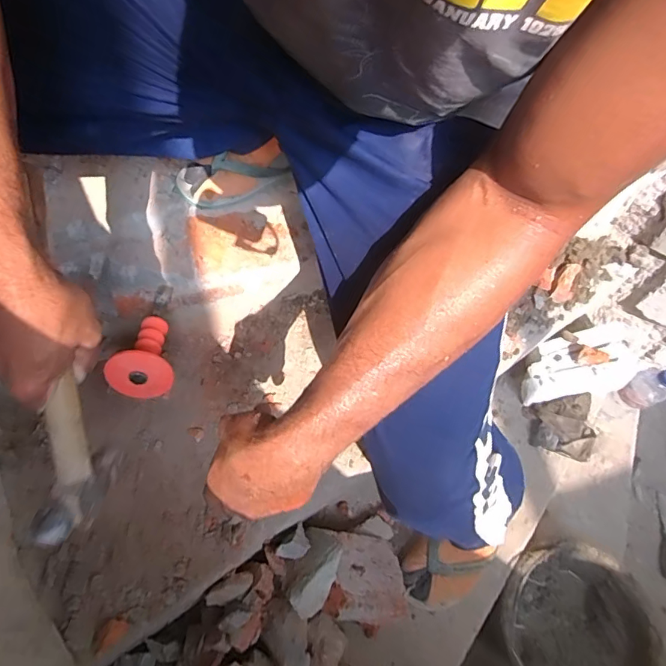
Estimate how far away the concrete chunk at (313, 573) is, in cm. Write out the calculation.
Edge pixels: (336, 532), (299, 617)
True size ≈ 13.1 cm
Apparent size = √((336 − 299)² + (617 − 532)²) = 93 px
Focal length ≈ 460 px
Depth = focal length × true size / apparent size = 460 × 13.1 / 93 = 64.8 cm
